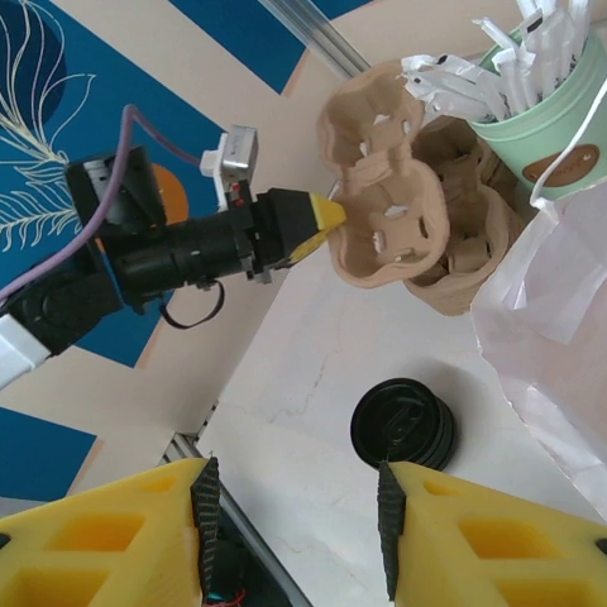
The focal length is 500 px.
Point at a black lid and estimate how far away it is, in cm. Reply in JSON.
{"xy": [402, 423], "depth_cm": 47.2}
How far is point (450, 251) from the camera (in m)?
0.499
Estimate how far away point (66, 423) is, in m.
0.775
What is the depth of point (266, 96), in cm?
83.5
